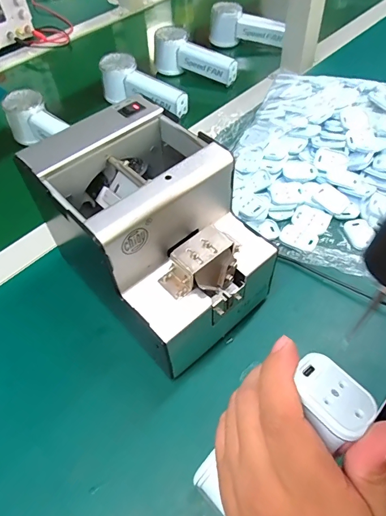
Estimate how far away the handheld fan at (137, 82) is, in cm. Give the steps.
Edge pixels: (101, 75), (187, 94)
Physical span ≈ 13.4 cm
Span in pixels = √((187 − 101)² + (94 − 75)²) = 88 px
Focal length ≈ 380 px
Depth = focal length × physical span ÷ span in pixels = 380 × 13.4 ÷ 88 = 57.9 cm
